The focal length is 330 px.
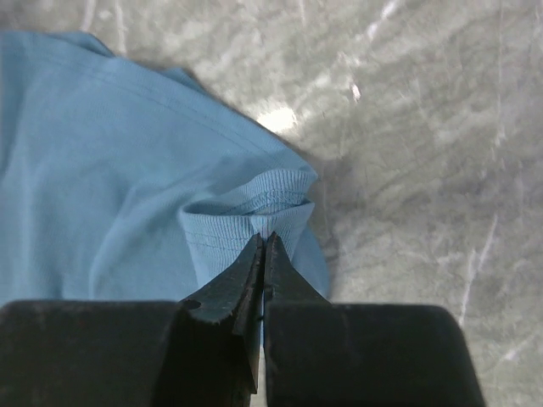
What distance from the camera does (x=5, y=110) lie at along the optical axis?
0.810ft

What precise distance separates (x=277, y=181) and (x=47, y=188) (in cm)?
18.4

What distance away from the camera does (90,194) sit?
234 millimetres

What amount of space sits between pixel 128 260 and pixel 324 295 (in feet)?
0.45

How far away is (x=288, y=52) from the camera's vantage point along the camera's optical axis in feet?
0.62

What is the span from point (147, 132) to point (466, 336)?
23.4 centimetres

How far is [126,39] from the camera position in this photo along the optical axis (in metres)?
0.22

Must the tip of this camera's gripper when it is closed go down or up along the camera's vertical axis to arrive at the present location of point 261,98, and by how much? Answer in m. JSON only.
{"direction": "up", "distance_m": 0.081}

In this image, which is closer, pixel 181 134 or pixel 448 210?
pixel 448 210

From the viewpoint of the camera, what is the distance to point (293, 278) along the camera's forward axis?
94 millimetres

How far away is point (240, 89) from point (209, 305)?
0.16 metres

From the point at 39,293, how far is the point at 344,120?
0.26 meters

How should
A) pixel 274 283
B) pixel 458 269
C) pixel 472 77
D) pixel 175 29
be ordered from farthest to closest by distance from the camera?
1. pixel 175 29
2. pixel 458 269
3. pixel 472 77
4. pixel 274 283

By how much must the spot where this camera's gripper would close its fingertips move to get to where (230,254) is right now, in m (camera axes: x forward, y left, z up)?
(0.022, 0.019, -0.009)

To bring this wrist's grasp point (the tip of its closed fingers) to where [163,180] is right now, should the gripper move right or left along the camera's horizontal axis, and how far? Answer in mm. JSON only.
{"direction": "left", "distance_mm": 71}

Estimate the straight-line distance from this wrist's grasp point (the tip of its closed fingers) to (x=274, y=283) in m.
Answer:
0.06

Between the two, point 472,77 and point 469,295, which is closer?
point 472,77

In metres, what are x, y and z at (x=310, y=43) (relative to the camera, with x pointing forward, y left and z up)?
(0.186, -0.018, 0.088)

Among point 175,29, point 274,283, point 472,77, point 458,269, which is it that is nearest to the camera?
point 274,283

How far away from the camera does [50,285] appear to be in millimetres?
256

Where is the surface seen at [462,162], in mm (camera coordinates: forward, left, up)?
(176, -98, 21)

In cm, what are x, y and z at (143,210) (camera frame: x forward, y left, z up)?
(22.0, 8.9, -0.6)

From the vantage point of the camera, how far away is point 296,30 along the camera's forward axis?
0.19 metres

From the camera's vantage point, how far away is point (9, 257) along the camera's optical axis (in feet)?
0.88

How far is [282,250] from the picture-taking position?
0.12 metres

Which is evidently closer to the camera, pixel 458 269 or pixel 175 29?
pixel 458 269
